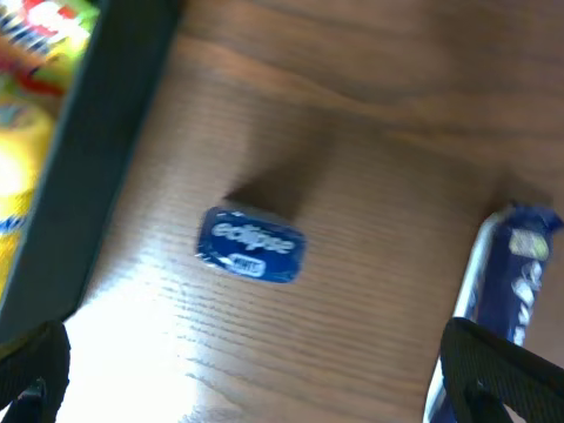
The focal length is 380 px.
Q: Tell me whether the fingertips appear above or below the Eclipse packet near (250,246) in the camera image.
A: below
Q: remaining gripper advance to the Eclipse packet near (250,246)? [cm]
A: 5.0 centimeters
